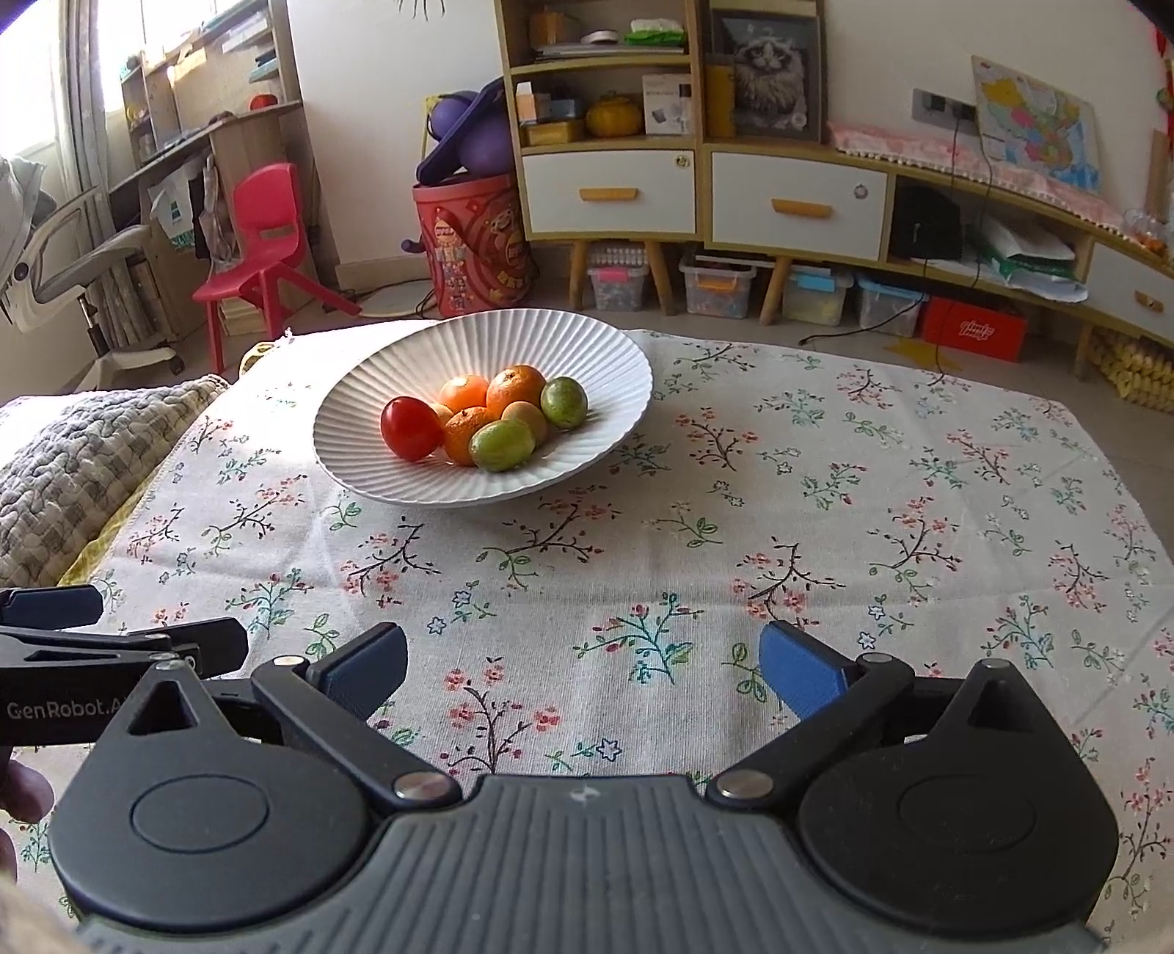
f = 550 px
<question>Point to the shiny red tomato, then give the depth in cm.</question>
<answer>column 410, row 428, 29.6 cm</answer>
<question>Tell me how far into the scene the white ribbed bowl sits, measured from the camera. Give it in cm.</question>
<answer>34.7 cm</answer>
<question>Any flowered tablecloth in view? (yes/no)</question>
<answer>yes</answer>
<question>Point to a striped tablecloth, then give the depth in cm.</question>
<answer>striped tablecloth not visible</answer>
